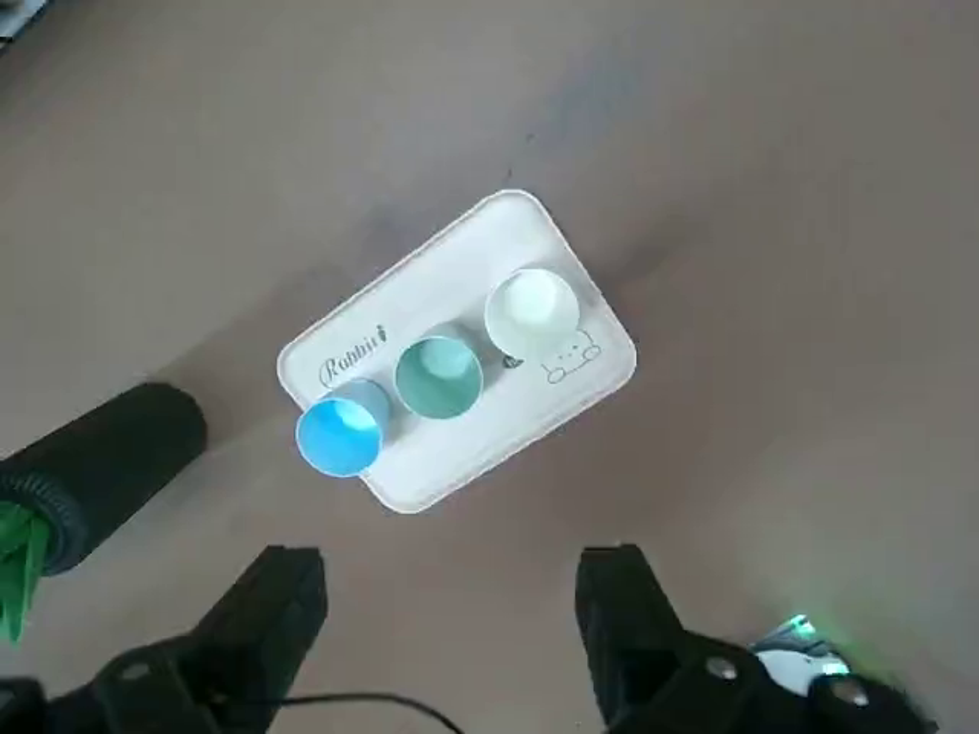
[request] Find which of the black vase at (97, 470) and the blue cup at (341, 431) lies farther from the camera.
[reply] That's the blue cup.
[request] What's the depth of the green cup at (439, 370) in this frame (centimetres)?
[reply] Around 57.7 centimetres.
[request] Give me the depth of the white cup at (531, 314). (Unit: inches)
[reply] I'd estimate 22.4 inches.
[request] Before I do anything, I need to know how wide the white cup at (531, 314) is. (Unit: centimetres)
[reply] About 8.8 centimetres, judging by the image.
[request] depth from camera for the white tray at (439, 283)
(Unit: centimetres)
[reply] Its depth is about 56.1 centimetres.
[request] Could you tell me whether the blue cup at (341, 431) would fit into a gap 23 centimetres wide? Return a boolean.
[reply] true
